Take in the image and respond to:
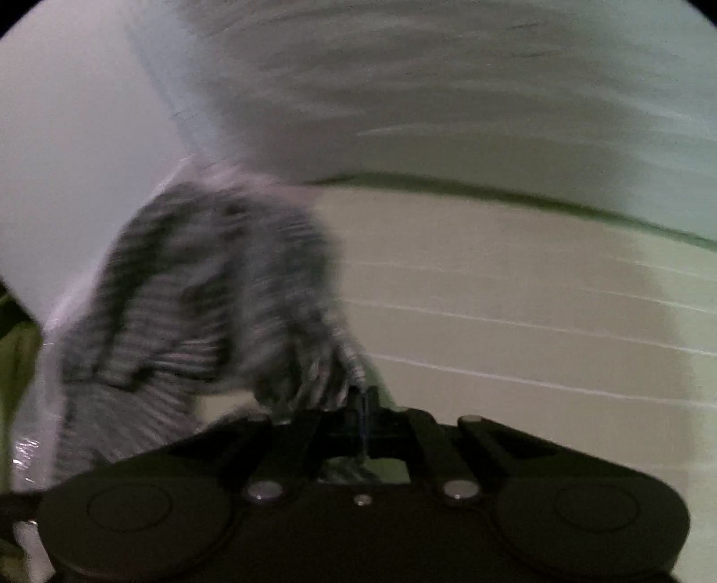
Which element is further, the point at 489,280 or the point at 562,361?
the point at 489,280

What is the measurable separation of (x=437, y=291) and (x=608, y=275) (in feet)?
0.467

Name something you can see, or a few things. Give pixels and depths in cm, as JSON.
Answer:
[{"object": "pale gridded mat", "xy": [516, 314], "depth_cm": 21.2}]

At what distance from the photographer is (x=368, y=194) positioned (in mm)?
360

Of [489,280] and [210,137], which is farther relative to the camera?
[210,137]

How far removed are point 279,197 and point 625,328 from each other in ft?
1.352

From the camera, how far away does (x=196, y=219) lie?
272mm

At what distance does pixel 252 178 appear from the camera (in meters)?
0.451

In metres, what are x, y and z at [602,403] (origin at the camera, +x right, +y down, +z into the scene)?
(0.140, 0.053, 0.156)

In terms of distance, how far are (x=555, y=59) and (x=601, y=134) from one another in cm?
6.9

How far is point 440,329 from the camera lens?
221 mm

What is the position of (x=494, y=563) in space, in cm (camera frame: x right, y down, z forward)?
(1.9, 3.7, 3.7)

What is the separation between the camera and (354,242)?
306 millimetres

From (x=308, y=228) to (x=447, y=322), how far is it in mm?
156

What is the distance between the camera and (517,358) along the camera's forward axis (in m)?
0.192

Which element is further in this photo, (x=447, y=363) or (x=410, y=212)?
(x=410, y=212)

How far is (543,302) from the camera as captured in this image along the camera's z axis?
0.695ft

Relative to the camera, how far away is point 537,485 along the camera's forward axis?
52mm
